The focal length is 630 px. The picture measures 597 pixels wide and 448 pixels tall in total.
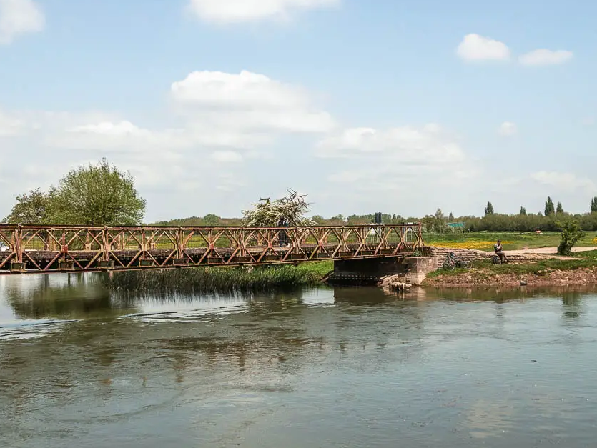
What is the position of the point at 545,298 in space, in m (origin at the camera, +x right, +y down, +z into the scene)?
(14.74, 4.45, 38.01)

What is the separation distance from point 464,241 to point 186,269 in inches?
1751

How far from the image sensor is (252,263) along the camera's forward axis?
38385 millimetres

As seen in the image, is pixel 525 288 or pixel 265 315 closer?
pixel 265 315

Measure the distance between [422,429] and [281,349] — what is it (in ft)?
33.3

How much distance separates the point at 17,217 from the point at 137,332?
159 feet

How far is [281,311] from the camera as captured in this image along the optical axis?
35479 millimetres

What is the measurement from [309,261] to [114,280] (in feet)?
54.7

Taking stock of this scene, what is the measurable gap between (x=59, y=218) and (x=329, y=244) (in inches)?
945

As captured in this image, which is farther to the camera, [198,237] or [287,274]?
[198,237]

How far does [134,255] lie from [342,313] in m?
11.5

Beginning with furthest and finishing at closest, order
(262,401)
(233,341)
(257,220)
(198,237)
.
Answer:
1. (198,237)
2. (257,220)
3. (233,341)
4. (262,401)

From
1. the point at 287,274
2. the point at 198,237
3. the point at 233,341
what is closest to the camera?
the point at 233,341

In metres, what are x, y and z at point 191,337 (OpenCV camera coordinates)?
(-4.59, 4.90, 27.20)

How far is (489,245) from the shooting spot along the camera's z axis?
2680 inches

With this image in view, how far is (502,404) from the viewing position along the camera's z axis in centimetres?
1693

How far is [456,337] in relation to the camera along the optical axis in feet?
86.3

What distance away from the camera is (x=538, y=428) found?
49.6 feet

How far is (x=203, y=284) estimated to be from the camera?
45688 mm

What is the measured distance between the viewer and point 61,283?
189ft

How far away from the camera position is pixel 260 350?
2436 cm

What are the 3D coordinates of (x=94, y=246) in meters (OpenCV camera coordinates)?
(-16.92, 1.91, 52.31)
